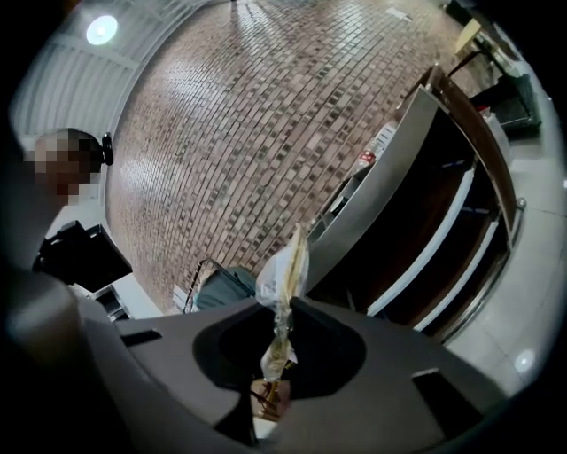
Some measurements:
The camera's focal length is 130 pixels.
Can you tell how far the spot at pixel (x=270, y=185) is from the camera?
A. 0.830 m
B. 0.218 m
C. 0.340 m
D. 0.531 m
A
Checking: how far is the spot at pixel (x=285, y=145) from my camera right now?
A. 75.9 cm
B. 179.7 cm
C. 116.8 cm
A
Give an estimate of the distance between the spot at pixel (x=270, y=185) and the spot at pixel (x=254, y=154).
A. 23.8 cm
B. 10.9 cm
A
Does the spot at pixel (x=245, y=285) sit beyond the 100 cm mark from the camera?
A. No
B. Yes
A
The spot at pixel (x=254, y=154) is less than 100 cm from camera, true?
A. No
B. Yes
B
